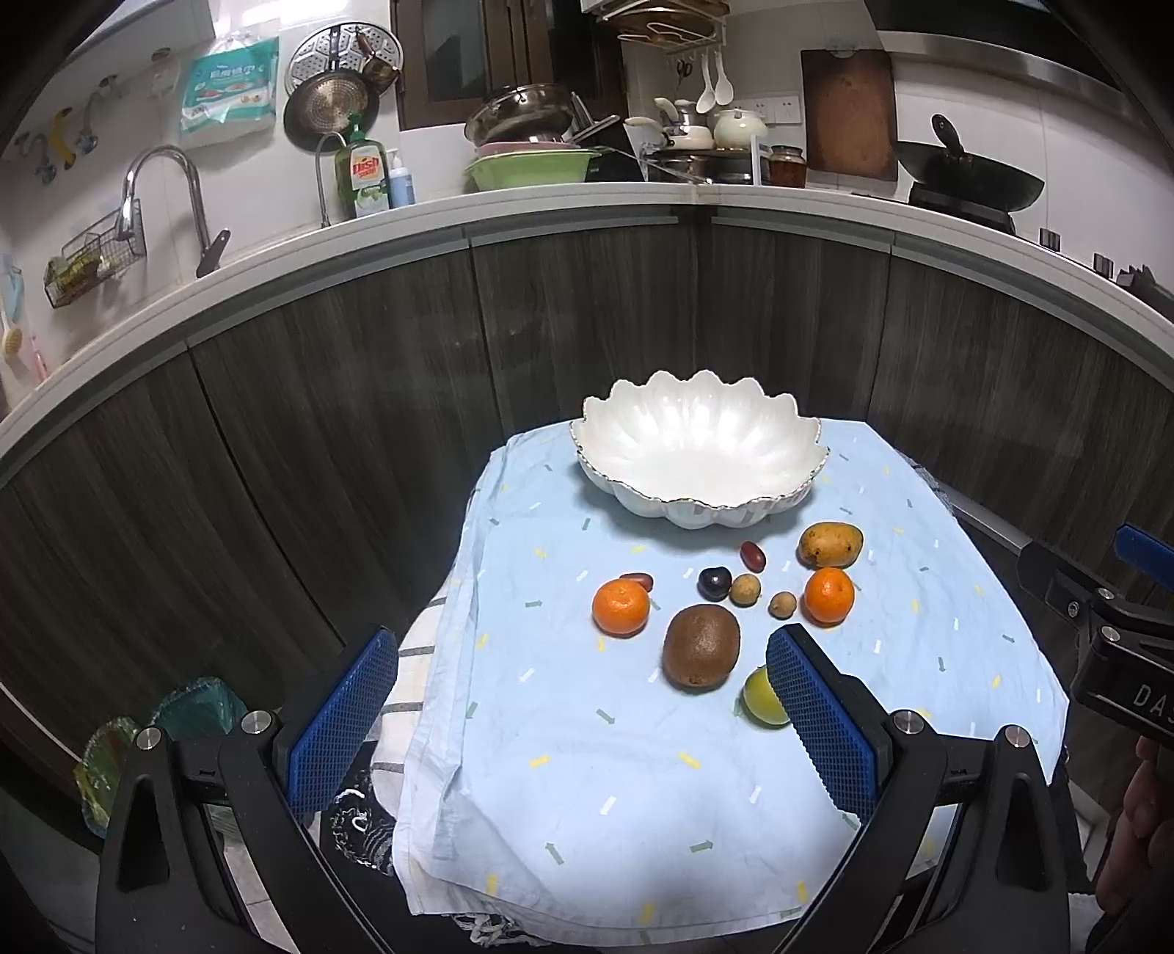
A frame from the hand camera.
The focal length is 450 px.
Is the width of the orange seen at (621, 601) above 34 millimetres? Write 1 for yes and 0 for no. 1
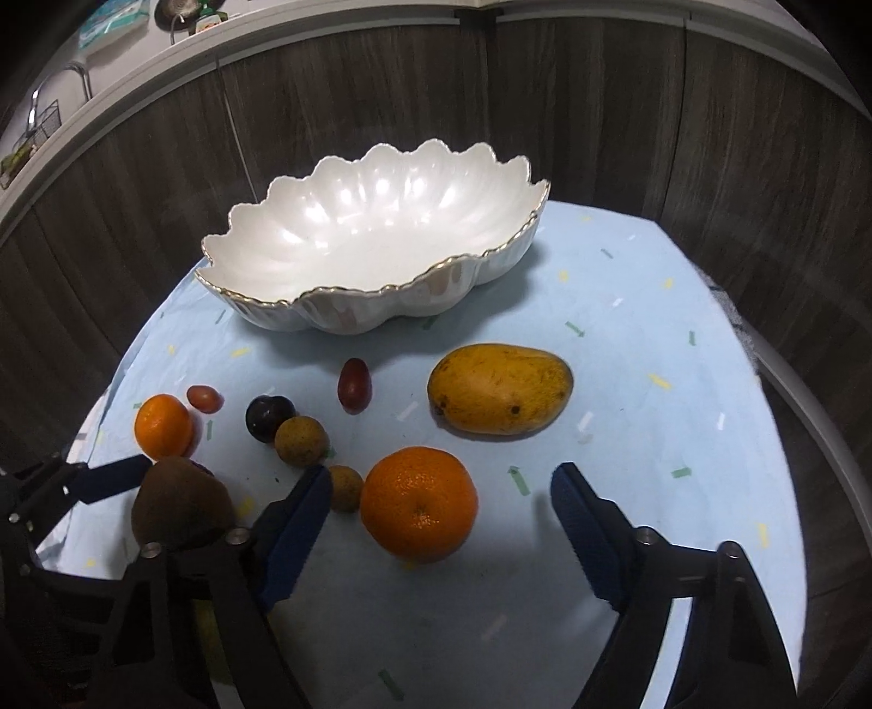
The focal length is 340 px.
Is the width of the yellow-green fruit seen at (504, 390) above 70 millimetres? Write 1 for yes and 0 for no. 0
